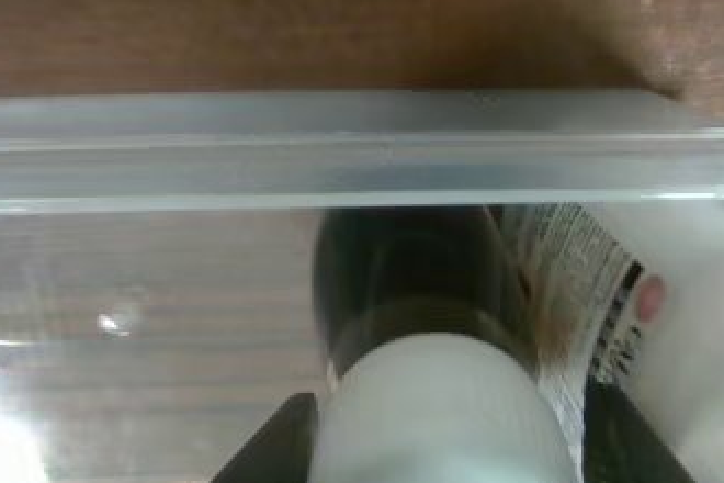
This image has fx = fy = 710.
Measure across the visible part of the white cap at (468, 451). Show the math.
True span ≈ 2.8 cm
Opposite edges: (314, 451), (569, 451)
Apparent span = 569 - 314 = 255 px
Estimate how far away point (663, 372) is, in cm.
8.8
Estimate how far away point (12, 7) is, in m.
0.169
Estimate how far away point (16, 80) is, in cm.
17.3
